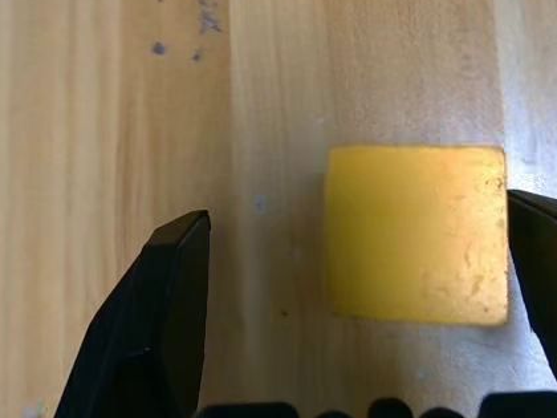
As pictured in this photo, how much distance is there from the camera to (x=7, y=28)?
0.602 ft

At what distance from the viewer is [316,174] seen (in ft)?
0.512

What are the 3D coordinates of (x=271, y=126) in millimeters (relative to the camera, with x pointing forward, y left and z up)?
(160, 2, 25)

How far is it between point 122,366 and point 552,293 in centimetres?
7.7

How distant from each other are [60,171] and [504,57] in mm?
143

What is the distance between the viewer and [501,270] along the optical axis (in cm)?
10.6

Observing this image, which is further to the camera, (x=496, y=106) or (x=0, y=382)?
(x=0, y=382)

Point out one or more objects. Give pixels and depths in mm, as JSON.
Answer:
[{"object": "yellow block", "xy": [417, 234], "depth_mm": 111}]

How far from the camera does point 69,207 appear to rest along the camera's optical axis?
173mm

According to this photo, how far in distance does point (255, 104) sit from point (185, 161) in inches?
1.12

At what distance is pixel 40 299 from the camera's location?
0.568 ft

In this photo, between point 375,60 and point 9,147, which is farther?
point 9,147

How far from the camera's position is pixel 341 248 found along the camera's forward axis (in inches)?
4.54

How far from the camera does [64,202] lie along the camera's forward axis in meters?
0.174

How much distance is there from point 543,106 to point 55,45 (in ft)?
0.513

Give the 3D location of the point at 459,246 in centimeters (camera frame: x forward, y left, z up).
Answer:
(10.9, -3.8, -0.8)

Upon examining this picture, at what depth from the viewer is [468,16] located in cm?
15.0

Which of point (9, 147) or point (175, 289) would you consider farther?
point (9, 147)
